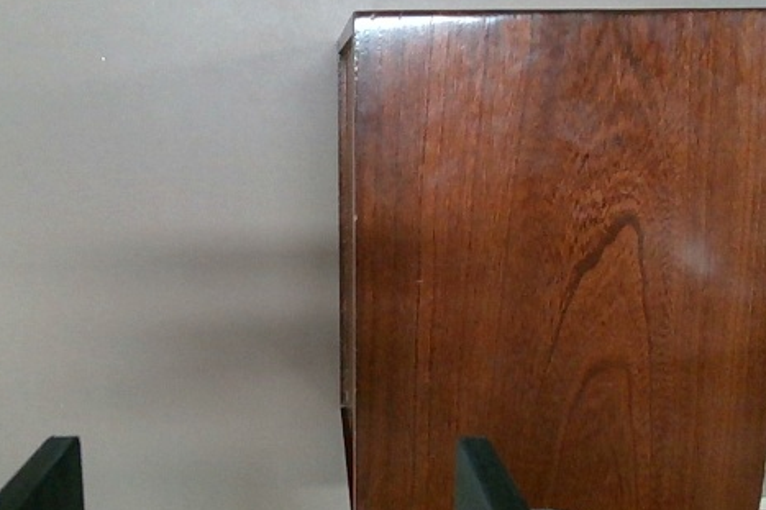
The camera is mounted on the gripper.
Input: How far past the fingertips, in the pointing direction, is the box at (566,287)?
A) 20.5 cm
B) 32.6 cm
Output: A) 20.5 cm
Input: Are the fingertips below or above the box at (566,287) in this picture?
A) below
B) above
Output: A) below
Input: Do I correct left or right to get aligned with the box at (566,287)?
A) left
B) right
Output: B) right
